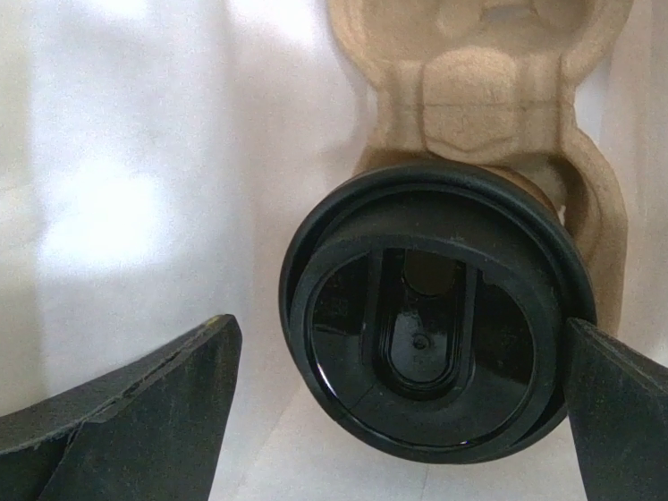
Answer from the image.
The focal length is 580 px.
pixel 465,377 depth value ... 5.9 in
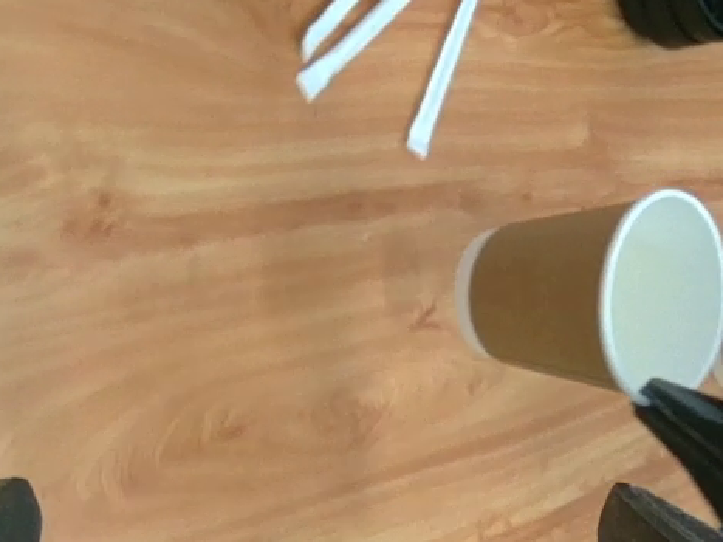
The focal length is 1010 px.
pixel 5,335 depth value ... 15.0 in
